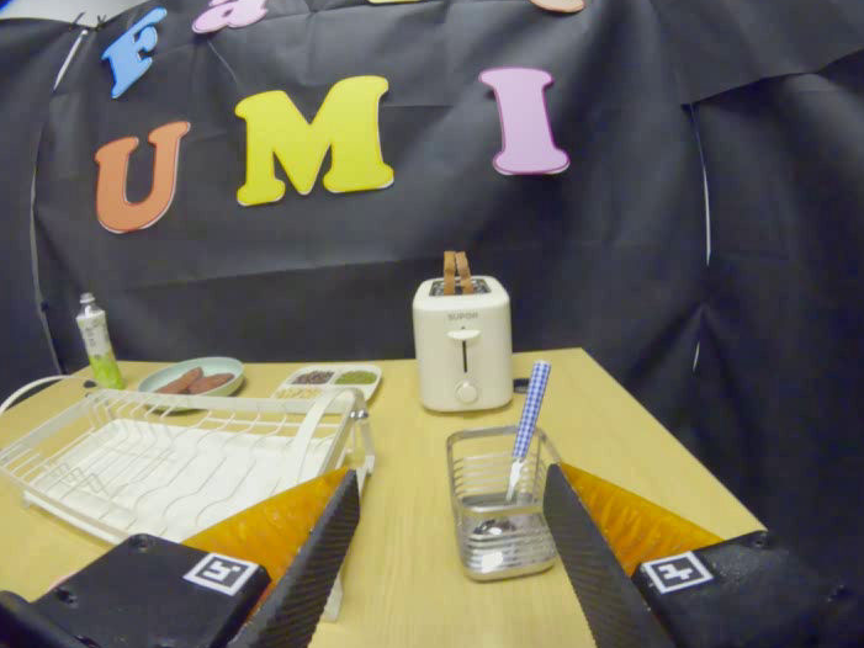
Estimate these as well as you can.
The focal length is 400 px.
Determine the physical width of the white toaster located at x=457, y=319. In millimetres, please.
about 123 mm
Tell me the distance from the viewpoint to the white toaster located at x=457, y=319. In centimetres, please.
about 48.4 cm
